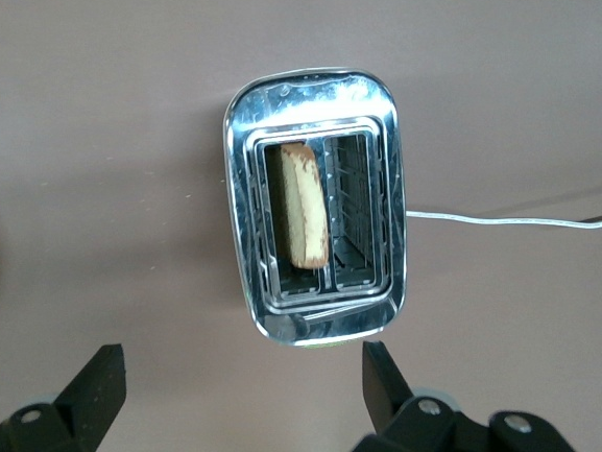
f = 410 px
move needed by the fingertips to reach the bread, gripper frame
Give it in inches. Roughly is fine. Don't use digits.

Two inches right, two inches up, six inches forward

